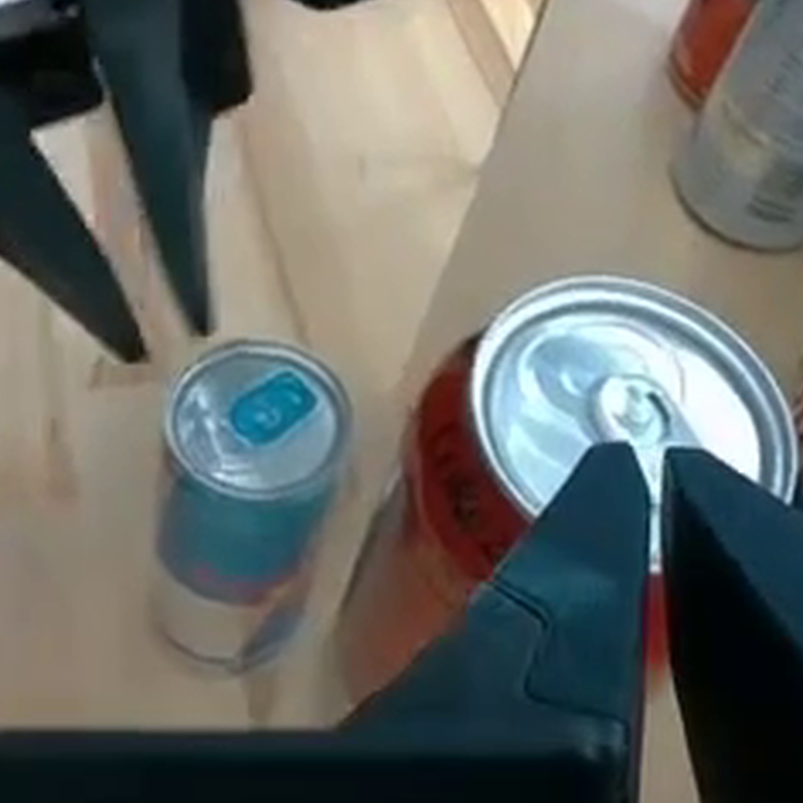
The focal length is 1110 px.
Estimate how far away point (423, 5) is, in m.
0.659
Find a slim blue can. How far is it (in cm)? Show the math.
Pixel: (250, 501)
Endpoints: (162, 497), (328, 511)
Apparent size = √((328 - 162)² + (511 - 497)²) = 167 px
Physical size ≈ 4.6 cm
Distance = focal length · physical size / apparent size = 1110 · 4.6 / 167 = 30.6 cm
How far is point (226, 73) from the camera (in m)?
0.228
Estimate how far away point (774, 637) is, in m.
0.069
